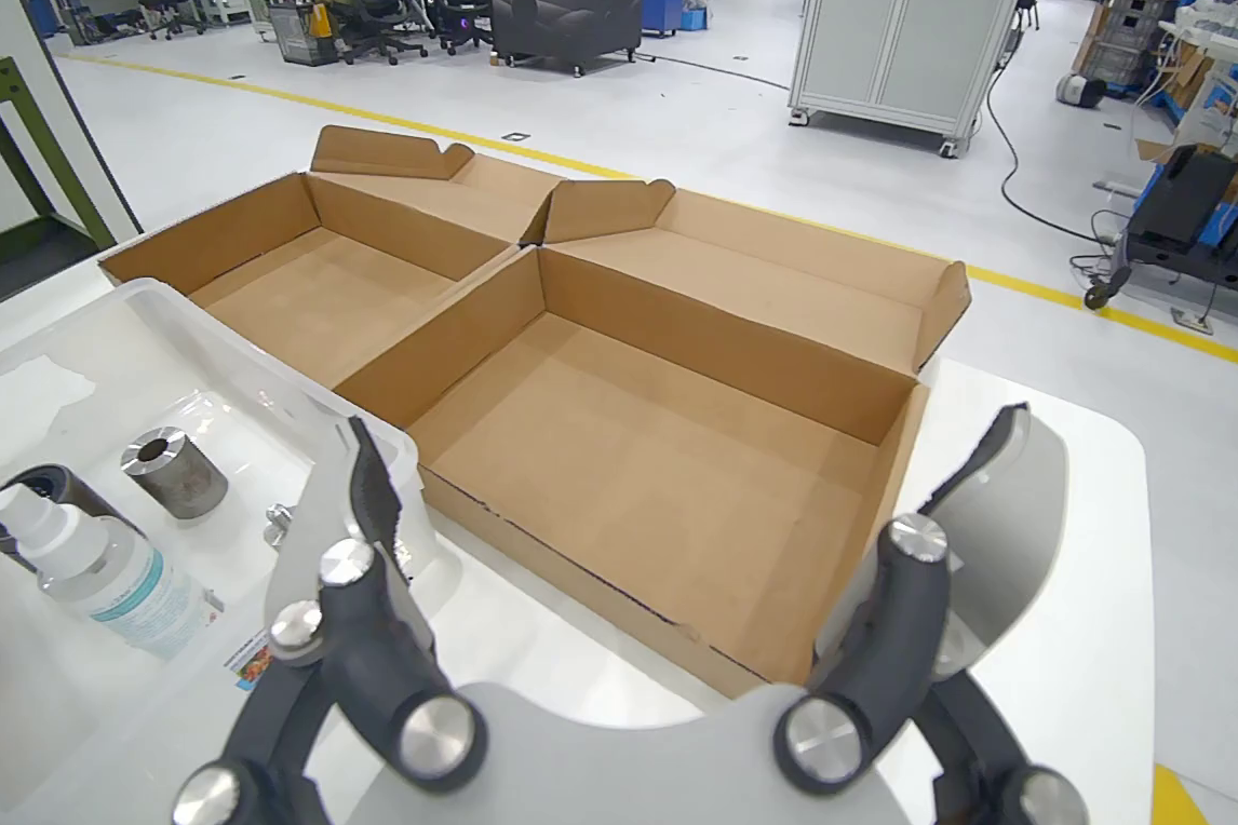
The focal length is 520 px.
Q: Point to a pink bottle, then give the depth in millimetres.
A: I can't find the pink bottle in this picture.
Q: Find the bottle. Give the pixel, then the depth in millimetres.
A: (99, 571), 220 millimetres
